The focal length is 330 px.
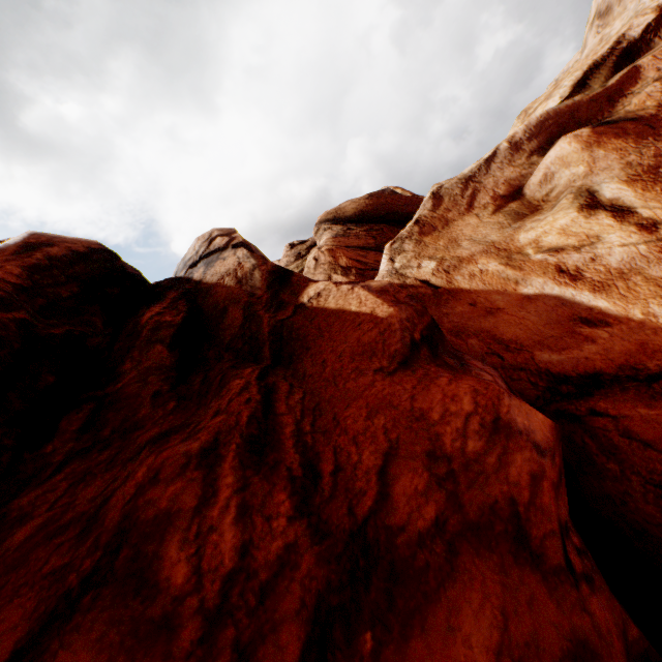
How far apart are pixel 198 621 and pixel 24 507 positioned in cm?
184

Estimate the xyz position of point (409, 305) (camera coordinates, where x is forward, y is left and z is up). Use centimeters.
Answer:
(462, -109, 35)

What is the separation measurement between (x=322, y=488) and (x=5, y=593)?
2087 millimetres

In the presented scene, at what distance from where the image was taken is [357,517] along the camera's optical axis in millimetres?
2580

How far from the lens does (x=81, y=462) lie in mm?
3207

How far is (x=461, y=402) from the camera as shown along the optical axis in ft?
10.5

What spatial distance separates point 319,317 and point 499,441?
2.83 meters

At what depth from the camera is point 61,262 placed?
498 cm

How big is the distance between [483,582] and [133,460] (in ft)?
10.1

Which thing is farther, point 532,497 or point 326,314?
point 326,314

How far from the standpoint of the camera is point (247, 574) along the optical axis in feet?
7.46

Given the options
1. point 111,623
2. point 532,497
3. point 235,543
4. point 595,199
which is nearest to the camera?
point 111,623

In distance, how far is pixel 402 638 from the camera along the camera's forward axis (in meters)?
2.16

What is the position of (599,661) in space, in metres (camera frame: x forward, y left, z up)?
(2.52, -2.04, -2.51)

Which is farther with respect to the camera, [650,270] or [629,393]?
[650,270]

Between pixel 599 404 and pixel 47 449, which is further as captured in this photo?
pixel 599 404

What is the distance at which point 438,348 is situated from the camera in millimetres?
4500

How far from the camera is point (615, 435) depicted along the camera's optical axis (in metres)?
4.55

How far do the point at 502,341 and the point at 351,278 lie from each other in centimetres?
585

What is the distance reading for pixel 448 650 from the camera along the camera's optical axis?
7.17 ft

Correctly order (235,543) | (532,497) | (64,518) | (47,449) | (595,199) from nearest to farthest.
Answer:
(235,543)
(64,518)
(532,497)
(47,449)
(595,199)

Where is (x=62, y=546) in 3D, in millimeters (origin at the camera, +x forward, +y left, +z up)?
(2330, 1890, -1518)

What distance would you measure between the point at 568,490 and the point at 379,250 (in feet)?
32.8
